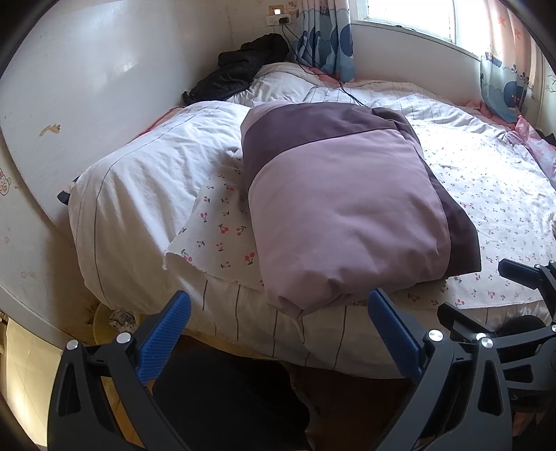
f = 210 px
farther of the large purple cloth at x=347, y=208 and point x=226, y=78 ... point x=226, y=78
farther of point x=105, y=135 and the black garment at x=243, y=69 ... black garment at x=243, y=69
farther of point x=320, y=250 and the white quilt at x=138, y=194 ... white quilt at x=138, y=194
